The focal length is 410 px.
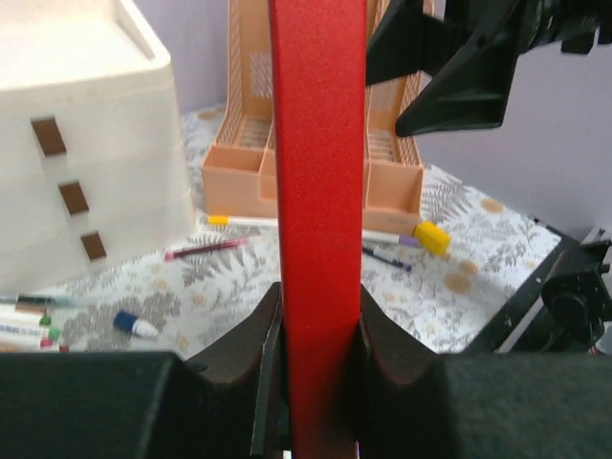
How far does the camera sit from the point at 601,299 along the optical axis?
0.39 metres

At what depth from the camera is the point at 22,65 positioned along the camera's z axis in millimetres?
432

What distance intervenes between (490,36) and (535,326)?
39.0 centimetres

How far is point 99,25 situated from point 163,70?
0.16 meters

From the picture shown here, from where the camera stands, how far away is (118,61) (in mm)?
458

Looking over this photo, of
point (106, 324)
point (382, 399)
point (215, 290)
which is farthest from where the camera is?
point (215, 290)

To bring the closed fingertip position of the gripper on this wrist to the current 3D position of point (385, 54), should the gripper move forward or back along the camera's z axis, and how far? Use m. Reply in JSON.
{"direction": "forward", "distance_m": 0.205}

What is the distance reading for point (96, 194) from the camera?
484mm

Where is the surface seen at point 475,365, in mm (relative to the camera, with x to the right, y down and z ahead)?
(14, 12, 34)

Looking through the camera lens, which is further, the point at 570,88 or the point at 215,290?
the point at 570,88

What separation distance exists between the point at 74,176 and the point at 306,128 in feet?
1.48

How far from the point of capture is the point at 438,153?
2.840ft

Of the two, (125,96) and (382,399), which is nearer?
(382,399)

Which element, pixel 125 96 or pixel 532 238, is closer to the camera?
pixel 125 96

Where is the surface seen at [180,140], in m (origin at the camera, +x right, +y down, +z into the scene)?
(-0.151, -0.108, 0.507)

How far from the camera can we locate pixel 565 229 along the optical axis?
2.401ft

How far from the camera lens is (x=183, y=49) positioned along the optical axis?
81.0 cm

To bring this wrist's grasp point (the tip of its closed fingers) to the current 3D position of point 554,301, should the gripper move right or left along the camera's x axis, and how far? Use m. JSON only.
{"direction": "right", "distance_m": 0.257}

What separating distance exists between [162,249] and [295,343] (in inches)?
20.68

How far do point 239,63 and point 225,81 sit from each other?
0.461 ft

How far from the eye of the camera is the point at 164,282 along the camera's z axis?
0.54m

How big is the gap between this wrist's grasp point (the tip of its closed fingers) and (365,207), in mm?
476

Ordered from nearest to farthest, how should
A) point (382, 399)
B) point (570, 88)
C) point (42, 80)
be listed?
1. point (382, 399)
2. point (42, 80)
3. point (570, 88)

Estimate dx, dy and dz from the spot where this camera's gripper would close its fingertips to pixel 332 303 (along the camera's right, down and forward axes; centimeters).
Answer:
(0.0, -0.3, -5.1)

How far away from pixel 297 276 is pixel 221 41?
0.88m

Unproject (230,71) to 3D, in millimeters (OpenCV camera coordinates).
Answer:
(-127, -270, 712)

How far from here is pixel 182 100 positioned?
0.87 m
